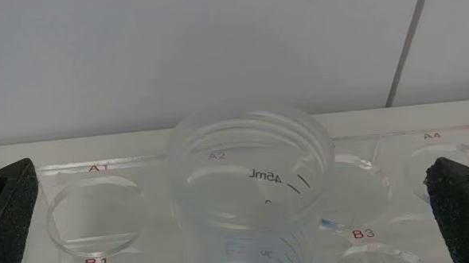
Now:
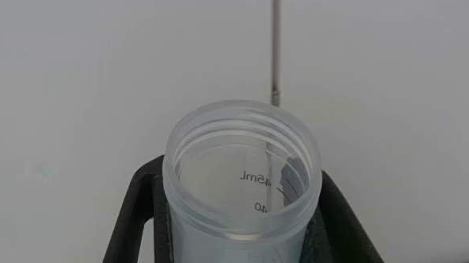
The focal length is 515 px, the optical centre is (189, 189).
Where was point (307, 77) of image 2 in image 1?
out of view
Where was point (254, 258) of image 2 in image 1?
moved
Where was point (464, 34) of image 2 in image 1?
out of view
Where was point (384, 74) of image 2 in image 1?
out of view
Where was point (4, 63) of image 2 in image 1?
out of view
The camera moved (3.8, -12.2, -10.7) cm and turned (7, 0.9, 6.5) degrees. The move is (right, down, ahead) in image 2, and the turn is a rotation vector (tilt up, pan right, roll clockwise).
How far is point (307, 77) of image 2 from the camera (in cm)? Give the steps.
Same point in image 1: out of view, so can't triangulate
Depth by eye ≈ 28.2 cm
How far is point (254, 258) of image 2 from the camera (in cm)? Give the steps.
Same point in image 1: it moved, so can't triangulate
Depth by eye ≈ 10.6 cm
